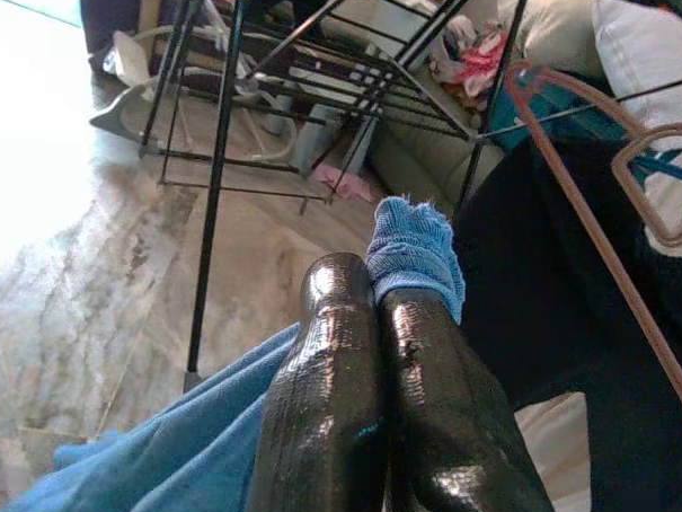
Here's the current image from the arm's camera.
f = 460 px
Now determine: the point at column 291, row 277 or the point at column 69, row 434, which is farther from the camera? -> point at column 291, row 277
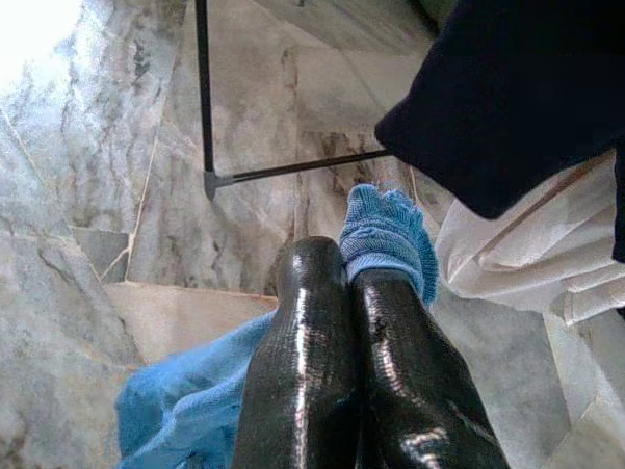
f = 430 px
Now determine: the point at column 102, row 326 or the point at column 265, row 276, which is farther from the camera? -> point at column 265, row 276
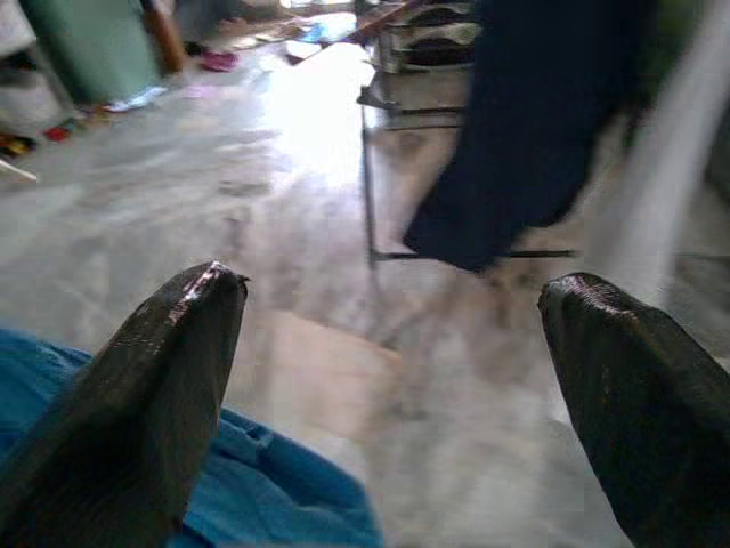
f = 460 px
Now determine: the point at column 647, row 410 or the point at column 410, row 385, which is farther from the camera? -> point at column 410, row 385
